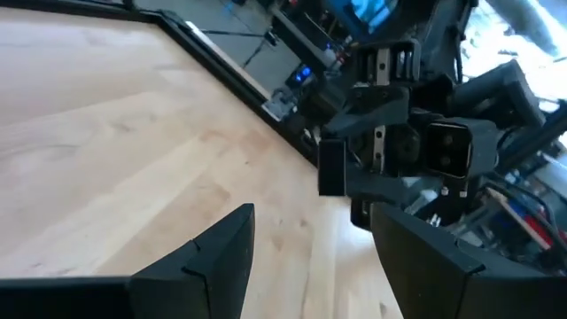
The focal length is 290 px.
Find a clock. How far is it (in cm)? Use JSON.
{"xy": [331, 168], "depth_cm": 17.2}
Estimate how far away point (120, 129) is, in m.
0.322
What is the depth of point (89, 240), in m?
0.221
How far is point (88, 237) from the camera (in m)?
0.222
